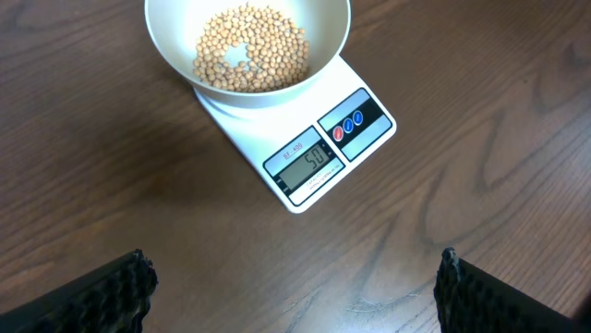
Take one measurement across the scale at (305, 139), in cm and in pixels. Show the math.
Physical size ≈ 15.0 cm
Edges: (244, 155), (350, 68)
Apparent size = √((350 − 244)² + (155 − 68)²) = 137 px
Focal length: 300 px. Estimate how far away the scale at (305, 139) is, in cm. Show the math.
Depth = focal length × physical size ÷ apparent size = 300 × 15.0 ÷ 137 = 32.8 cm
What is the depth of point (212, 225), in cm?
29.0
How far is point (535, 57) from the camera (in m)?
0.387
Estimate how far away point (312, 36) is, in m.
0.302
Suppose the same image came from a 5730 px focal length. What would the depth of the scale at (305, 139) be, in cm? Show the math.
Depth = focal length × physical size ÷ apparent size = 5730 × 15.0 ÷ 137 = 627.4 cm
